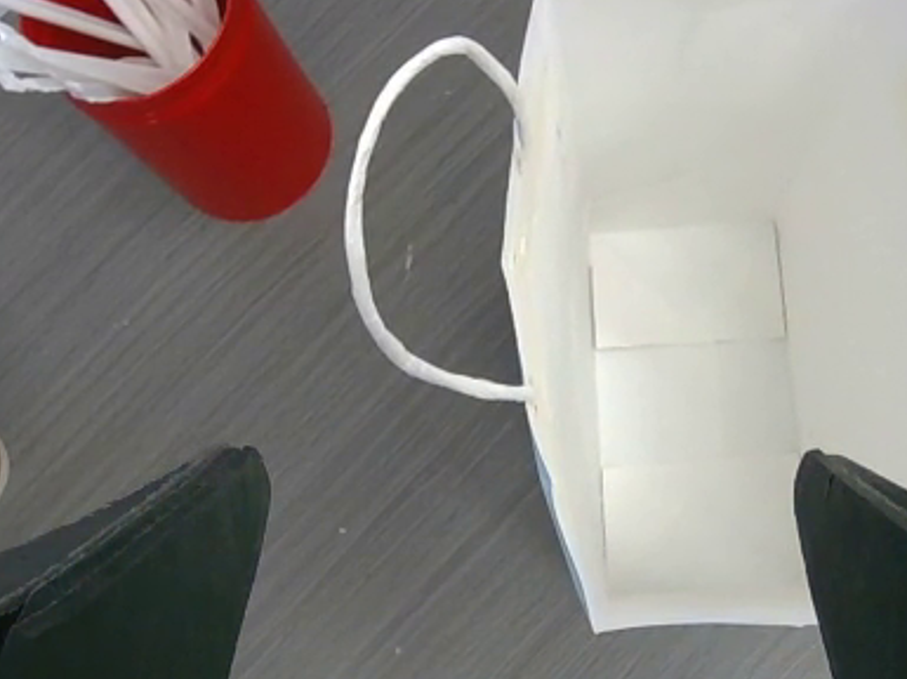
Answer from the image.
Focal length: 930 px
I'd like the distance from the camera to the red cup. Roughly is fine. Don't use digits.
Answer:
Forty-eight centimetres
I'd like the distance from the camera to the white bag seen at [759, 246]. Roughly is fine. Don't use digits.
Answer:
Fifty-four centimetres
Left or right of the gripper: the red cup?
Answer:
Left
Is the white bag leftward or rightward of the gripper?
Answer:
Right
